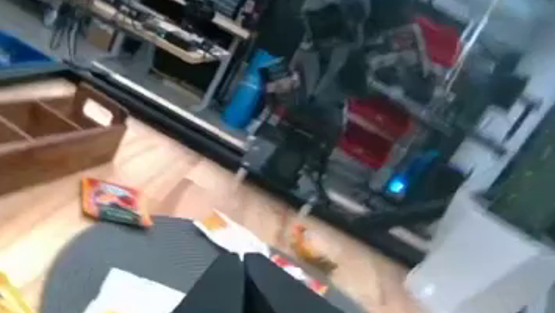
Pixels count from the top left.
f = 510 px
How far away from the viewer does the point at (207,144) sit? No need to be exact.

0.74 m

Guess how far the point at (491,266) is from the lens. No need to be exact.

0.62 m

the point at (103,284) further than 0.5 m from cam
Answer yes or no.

No

